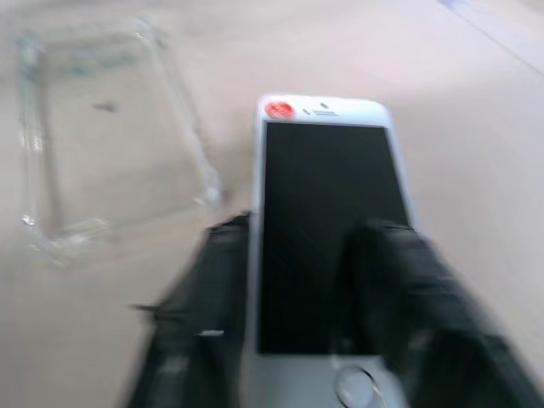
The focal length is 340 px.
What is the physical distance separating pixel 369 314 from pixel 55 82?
0.533 feet

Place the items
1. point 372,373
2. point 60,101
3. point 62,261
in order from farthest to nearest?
point 60,101, point 62,261, point 372,373

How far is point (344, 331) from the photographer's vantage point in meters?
0.081

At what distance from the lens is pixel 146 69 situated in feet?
0.522

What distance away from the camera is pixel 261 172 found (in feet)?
0.366

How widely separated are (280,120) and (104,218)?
0.071 meters

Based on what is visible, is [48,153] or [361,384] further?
[48,153]

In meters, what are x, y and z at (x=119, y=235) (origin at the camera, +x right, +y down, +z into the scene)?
(-0.049, 0.010, 0.109)

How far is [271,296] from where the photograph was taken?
0.280 feet

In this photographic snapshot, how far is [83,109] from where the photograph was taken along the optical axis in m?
0.143

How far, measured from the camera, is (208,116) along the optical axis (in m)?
0.142

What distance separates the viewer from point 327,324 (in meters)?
0.081

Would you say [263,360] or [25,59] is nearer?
[263,360]

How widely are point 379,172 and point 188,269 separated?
7.6 cm

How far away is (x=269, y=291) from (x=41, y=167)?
101 millimetres

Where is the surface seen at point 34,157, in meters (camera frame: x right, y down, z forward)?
(-0.090, -0.018, 0.127)

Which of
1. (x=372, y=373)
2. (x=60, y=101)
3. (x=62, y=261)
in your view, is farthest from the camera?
(x=60, y=101)

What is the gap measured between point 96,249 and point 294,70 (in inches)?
4.80

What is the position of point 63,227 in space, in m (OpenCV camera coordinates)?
(-0.068, 0.008, 0.111)

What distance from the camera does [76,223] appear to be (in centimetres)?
11.1

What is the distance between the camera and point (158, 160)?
12.8cm

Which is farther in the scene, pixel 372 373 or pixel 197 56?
pixel 197 56
